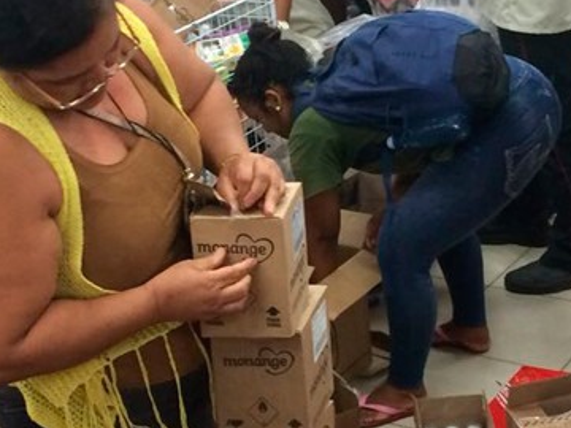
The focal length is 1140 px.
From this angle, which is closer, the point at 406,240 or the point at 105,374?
the point at 105,374

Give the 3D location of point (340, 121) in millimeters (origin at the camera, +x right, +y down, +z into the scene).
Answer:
(144, -245, 2985)

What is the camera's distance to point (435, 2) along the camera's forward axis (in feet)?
13.1

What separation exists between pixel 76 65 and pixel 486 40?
1486mm

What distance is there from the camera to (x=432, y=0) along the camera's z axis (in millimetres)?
4013

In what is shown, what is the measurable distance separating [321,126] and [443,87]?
0.35 metres

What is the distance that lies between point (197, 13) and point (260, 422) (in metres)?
1.68

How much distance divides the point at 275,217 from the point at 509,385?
5.43ft

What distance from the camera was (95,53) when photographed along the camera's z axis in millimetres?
1772

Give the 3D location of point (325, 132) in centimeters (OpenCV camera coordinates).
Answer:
(11, -22, 303)

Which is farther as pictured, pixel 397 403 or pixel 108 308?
pixel 397 403

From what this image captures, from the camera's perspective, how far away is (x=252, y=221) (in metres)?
1.88

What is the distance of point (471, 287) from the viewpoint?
360 centimetres

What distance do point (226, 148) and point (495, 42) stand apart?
3.71 ft

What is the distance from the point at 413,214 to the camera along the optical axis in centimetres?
315

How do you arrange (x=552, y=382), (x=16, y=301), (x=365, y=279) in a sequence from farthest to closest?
(x=365, y=279), (x=552, y=382), (x=16, y=301)

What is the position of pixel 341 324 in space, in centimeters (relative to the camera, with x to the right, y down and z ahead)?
(17, 33, 345)

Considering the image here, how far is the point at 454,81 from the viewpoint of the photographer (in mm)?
2893

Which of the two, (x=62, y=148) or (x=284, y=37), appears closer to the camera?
(x=62, y=148)

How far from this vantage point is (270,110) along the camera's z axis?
313 centimetres

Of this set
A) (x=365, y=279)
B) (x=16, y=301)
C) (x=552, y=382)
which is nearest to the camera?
(x=16, y=301)

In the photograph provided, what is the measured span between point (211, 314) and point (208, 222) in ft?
0.49

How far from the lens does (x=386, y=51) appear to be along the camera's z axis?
294cm
